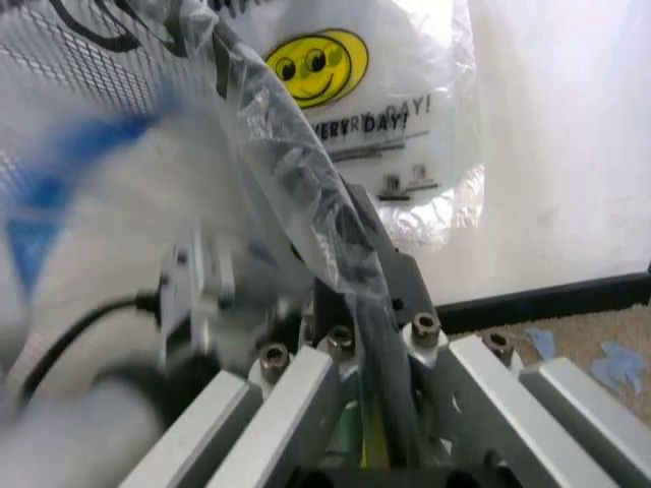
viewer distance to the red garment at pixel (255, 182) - not found
lens-to-garbage bag at pixel (351, 93) distance - 37.7 centimetres
